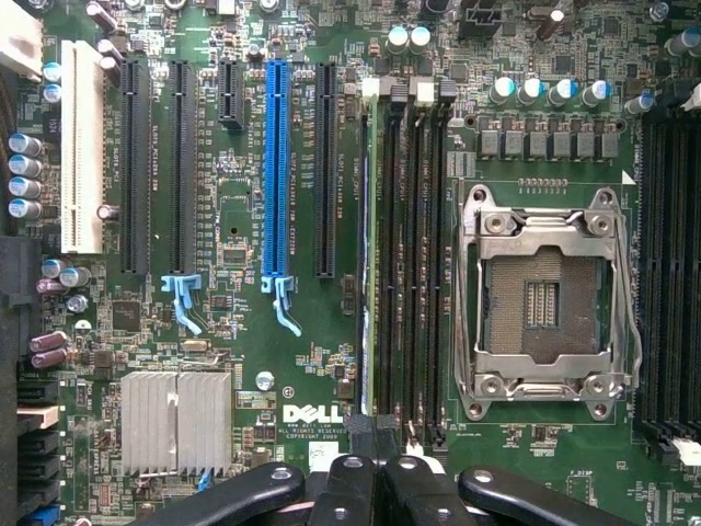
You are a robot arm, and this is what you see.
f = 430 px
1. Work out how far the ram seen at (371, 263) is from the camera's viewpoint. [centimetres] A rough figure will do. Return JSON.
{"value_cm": 18}
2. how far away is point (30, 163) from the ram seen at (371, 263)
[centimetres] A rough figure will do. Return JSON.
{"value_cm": 15}
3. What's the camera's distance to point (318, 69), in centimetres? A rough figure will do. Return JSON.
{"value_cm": 18}
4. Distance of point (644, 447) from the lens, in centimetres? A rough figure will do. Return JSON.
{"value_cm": 19}
